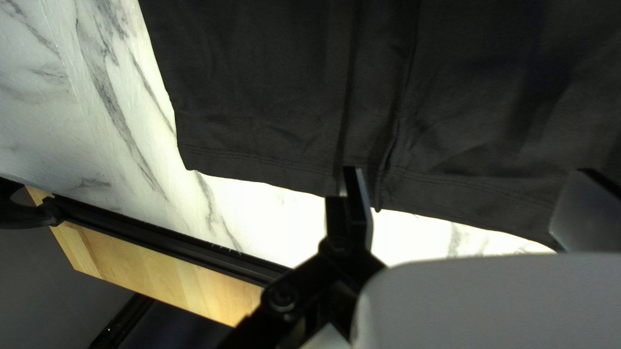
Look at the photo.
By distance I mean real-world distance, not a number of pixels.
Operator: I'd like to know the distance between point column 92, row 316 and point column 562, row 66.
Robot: 70.3 cm
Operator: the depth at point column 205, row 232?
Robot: 31.6 cm
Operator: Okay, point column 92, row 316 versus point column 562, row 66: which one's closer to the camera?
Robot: Point column 562, row 66
